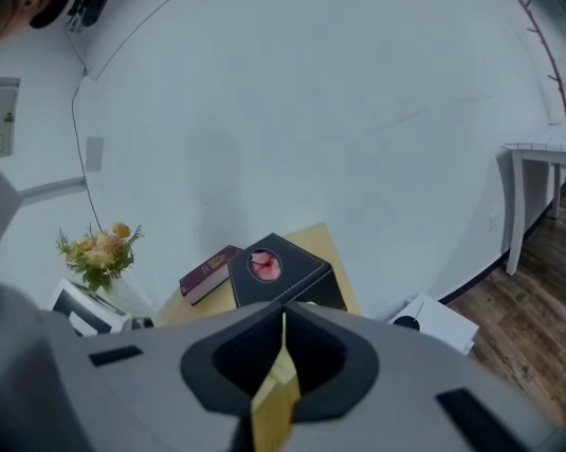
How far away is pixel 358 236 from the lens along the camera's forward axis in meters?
0.54

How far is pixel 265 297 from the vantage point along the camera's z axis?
6.82 inches

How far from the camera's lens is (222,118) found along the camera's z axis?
46.5 cm

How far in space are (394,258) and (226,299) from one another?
1.979 ft

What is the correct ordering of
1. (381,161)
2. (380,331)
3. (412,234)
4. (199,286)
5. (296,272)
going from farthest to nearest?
1. (412,234)
2. (381,161)
3. (199,286)
4. (296,272)
5. (380,331)

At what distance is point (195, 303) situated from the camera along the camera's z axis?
39.2 centimetres

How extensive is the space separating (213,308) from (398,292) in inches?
28.66

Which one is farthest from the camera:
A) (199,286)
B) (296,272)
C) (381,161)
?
(381,161)

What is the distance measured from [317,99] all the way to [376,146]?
0.24 m

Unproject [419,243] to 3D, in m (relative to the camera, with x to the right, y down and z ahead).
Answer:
(0.538, 0.070, 0.516)

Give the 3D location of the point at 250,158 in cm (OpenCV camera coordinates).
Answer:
(-10.8, -22.2, 49.8)

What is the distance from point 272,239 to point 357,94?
0.52m

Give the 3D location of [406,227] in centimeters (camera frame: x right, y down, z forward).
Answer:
(45.8, 0.7, 50.5)

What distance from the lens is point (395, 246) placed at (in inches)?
20.92

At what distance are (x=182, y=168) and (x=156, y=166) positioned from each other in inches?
5.89

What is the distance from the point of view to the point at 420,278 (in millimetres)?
558

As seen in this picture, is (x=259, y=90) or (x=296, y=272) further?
(x=259, y=90)

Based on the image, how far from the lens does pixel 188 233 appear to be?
61.0 centimetres

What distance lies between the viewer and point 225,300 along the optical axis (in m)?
0.36

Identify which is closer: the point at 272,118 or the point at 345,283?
the point at 345,283

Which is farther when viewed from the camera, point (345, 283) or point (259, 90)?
point (259, 90)

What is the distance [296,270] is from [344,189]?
0.39m

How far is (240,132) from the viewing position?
47.4cm
